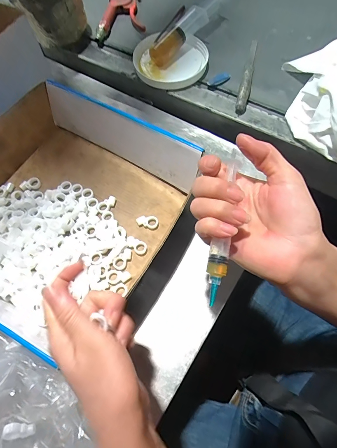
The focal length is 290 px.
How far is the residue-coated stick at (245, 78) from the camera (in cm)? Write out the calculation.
Edges: (256, 40), (238, 116)
Real size ~ 12.9 cm
Size in the image = sqrt((256 - 238)**2 + (116 - 40)**2) = 78 px
Depth = focal length * real size / size in the image = 290 * 12.9 / 78 = 48.0 cm
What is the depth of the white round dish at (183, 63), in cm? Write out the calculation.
Edges: (132, 61), (208, 61)
Real size ~ 12.9 cm
Size in the image = 208 - 132 = 76 px
Depth = focal length * real size / size in the image = 290 * 12.9 / 76 = 49.2 cm
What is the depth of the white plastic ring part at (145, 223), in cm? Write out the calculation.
Edges: (136, 222), (158, 222)
Real size ~ 3.2 cm
Size in the image = 158 - 136 = 22 px
Depth = focal length * real size / size in the image = 290 * 3.2 / 22 = 42.2 cm
